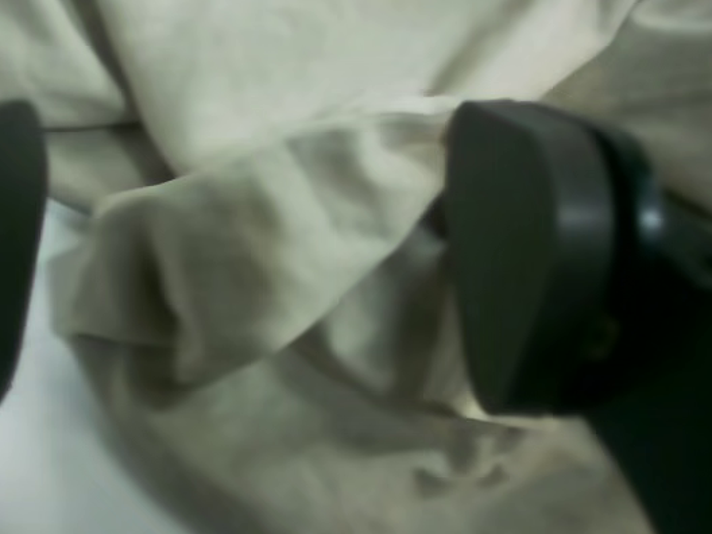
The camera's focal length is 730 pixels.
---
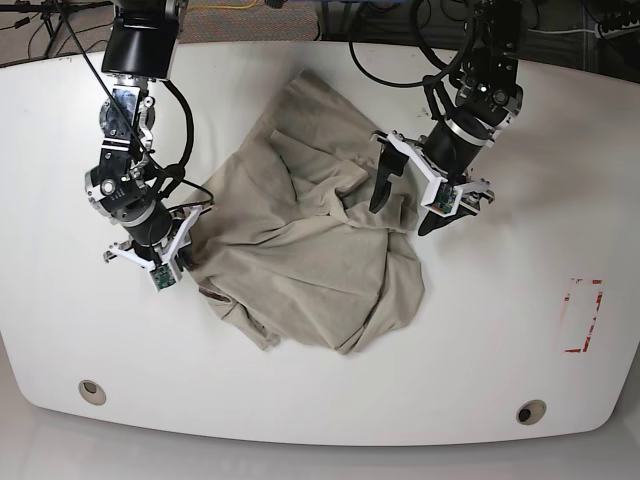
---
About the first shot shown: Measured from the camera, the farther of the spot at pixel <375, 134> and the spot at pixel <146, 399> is the spot at pixel <146, 399>.
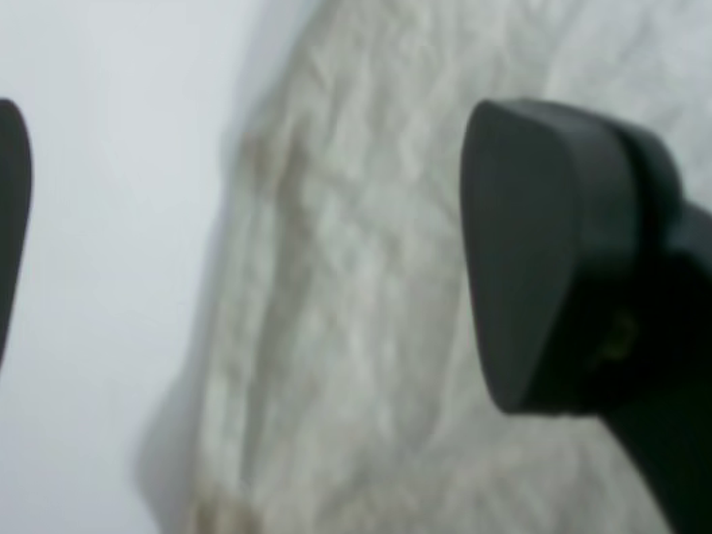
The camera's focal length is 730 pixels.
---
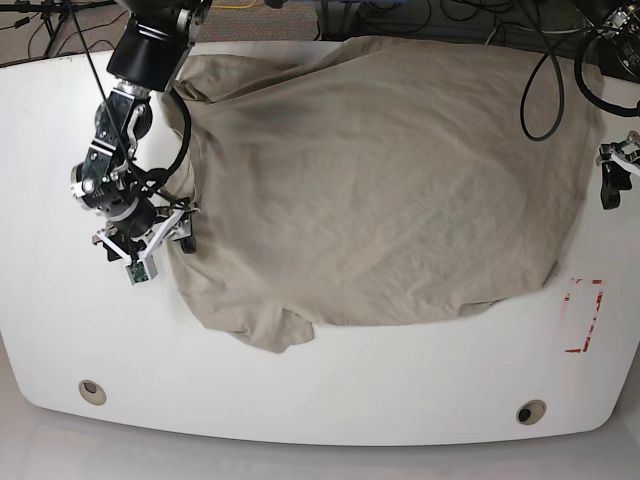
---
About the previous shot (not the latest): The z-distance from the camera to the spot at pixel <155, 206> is 28 cm.
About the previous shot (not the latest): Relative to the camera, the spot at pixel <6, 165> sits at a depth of 10 cm.
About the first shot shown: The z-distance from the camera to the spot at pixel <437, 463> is 21 cm.
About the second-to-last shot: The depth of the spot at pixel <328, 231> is 28 cm.
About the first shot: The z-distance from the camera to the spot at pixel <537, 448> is 22 cm.
